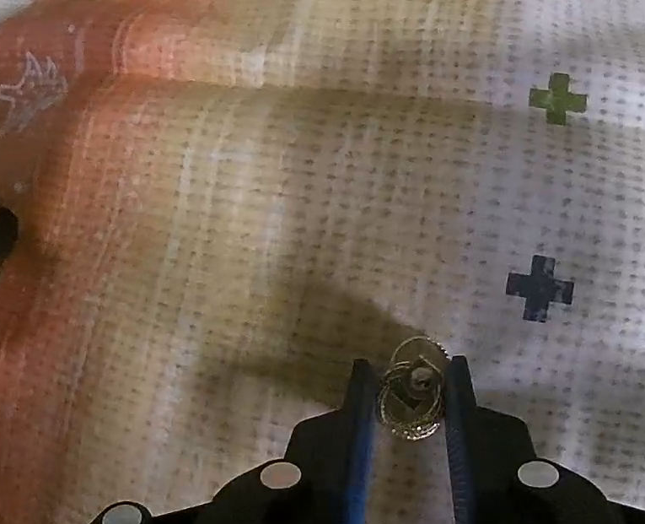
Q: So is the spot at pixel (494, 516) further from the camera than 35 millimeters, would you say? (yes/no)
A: yes
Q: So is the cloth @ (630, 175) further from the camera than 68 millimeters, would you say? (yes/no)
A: yes
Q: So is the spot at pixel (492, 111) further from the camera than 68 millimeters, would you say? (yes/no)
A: yes
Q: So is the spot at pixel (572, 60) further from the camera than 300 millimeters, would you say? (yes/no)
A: no
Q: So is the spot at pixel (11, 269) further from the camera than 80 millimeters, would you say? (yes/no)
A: yes
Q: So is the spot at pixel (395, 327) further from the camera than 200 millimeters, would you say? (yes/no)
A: no
